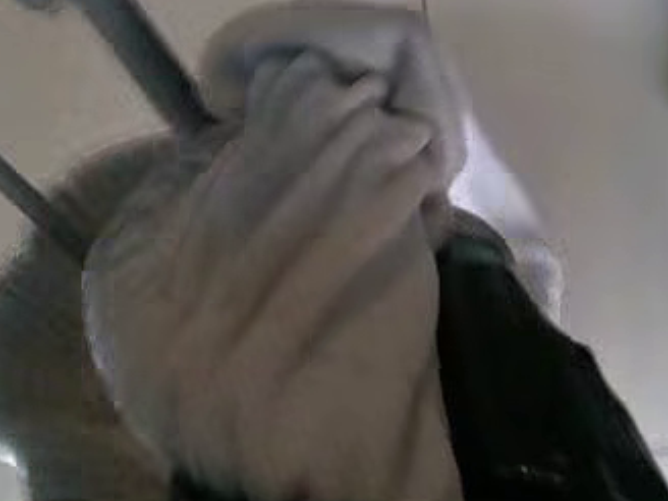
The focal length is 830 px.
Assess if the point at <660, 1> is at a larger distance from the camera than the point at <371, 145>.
yes

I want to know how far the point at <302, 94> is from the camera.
7.5 cm

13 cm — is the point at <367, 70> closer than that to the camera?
yes

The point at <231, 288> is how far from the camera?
6.6 cm

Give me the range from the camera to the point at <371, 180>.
7.2 cm

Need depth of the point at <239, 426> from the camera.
6.1 cm

